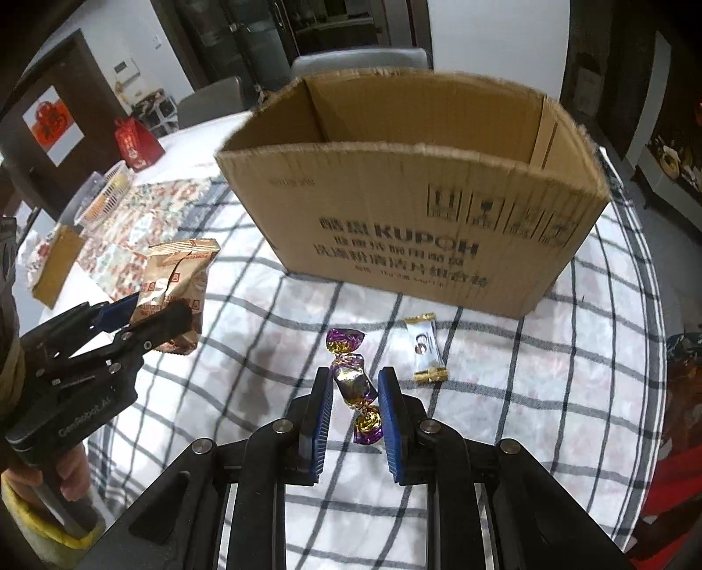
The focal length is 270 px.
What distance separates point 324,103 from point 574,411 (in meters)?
0.375

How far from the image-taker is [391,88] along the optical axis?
18.7cm

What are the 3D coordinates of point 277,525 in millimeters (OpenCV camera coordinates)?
(-18, 52, 45)

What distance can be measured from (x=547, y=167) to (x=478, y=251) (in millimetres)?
120

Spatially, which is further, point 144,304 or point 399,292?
point 399,292

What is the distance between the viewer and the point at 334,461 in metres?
0.189

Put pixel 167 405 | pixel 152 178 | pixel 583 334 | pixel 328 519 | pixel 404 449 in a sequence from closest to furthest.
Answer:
pixel 404 449 < pixel 328 519 < pixel 583 334 < pixel 167 405 < pixel 152 178

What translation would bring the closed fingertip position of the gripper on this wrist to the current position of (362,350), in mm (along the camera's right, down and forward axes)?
(5, 4, 98)

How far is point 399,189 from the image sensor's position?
128 mm

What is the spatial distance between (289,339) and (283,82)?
5.723ft

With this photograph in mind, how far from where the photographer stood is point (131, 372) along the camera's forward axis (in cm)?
9.2

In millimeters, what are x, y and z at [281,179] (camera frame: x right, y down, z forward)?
(-44, -73, 146)

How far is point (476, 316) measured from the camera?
0.726 ft

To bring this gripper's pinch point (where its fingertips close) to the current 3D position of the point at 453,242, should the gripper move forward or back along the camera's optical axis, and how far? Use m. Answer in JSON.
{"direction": "forward", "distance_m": 0.021}

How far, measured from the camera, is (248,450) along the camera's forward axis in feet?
0.219

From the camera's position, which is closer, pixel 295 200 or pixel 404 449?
pixel 404 449

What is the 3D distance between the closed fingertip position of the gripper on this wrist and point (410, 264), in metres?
0.095

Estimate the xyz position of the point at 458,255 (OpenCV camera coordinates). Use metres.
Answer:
(0.065, -0.029, 0.161)

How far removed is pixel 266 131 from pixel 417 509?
1.061 ft

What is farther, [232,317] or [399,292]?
[232,317]

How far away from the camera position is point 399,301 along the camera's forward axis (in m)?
0.241

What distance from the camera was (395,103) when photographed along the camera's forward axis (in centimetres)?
20.1

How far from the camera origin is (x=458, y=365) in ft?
0.678

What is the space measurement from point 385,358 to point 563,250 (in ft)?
0.517

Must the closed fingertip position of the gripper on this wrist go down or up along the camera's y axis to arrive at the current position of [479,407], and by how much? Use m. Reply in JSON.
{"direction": "down", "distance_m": 0.047}

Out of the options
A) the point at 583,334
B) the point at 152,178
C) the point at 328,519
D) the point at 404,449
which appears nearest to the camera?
the point at 404,449

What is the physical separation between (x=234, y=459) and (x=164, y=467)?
0.255 meters
